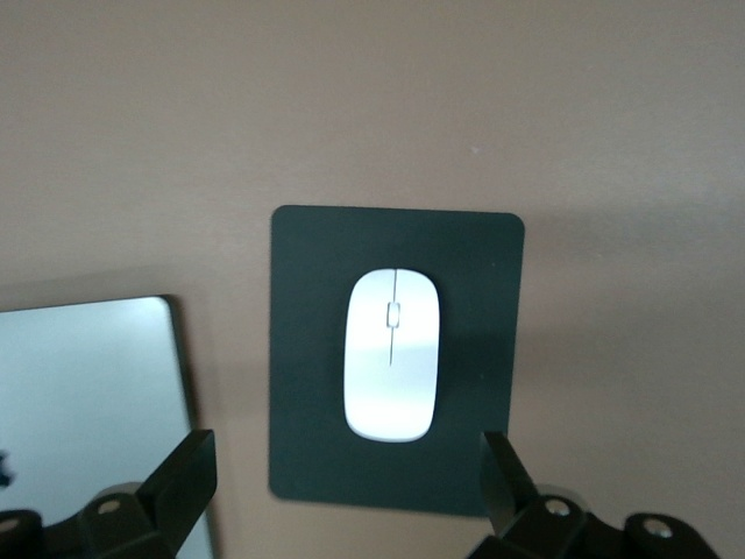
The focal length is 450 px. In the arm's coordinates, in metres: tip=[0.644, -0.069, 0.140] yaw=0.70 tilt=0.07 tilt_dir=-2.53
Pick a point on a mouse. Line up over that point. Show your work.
Mouse: pixel (391, 342)
Where the gripper would land: (374, 365)
Offset right in the image: about 0.011 m
Offset up in the image: about 0.015 m
Image right, in the arm's axes = (cos(yaw), sin(yaw)) = (cos(0.70), sin(0.70)) = (0.765, 0.644)
Image up, in the arm's axes = (-sin(yaw), cos(yaw)) = (-0.644, 0.765)
Move = offset right * image right + offset up * image up = 0.011 * (0.765, 0.644) + 0.015 * (-0.644, 0.765) = (-0.001, 0.019) m
New position = tip + move = (0.644, -0.069) + (-0.001, 0.019) = (0.643, -0.050) m
Distance to move = sqrt((-0.001)^2 + 0.019^2) = 0.019 m
Lined up to begin with (within 0.02 m)? 0.019 < 0.02, so yes
